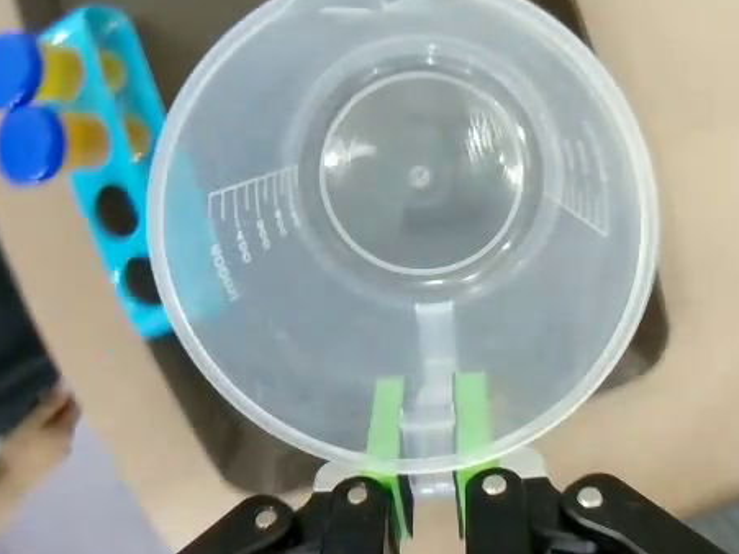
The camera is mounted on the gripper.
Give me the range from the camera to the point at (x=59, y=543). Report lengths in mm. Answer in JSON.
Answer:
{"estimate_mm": 1625}
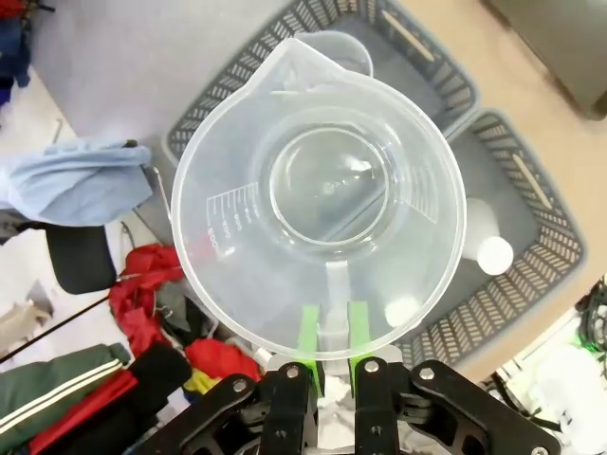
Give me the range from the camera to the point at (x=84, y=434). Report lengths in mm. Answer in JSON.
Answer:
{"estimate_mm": 757}
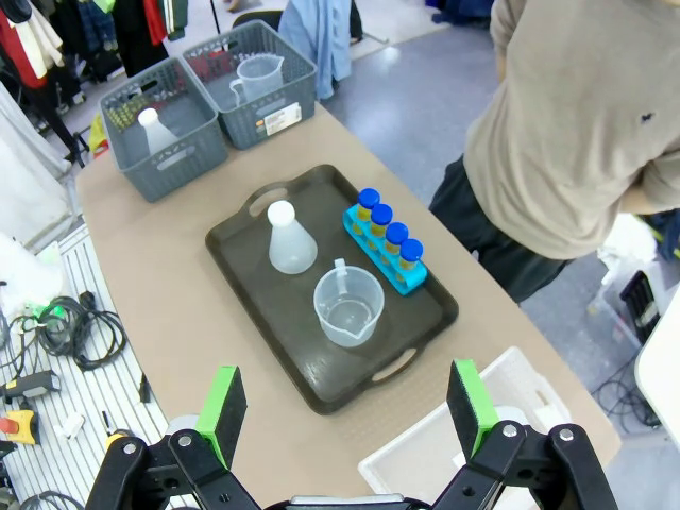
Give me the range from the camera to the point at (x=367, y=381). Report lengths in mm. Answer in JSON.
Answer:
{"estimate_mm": 579}
